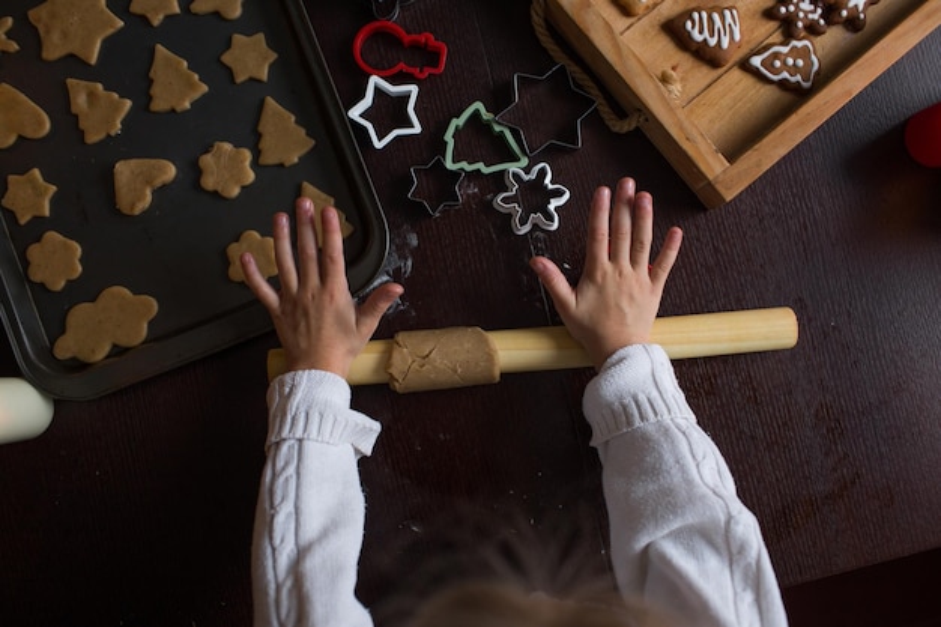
Looking through the camera, the metal snowflake cookie cutter at column 543, row 102 is about 0.865 m away.
In camera coordinates, the red cookie cutter at column 406, row 42 has a depth of 0.857 m.
From where the picture was taken, the wooden rolling pin at column 574, row 357 is about 0.820 m away.
The Euclidean distance from the red cookie cutter at column 406, row 42 to the metal snowflake cookie cutter at column 543, row 102 measures 0.115 m.
The wooden rolling pin at column 574, row 357 and the sweater cuff at column 317, row 412 are 0.193 m apart.
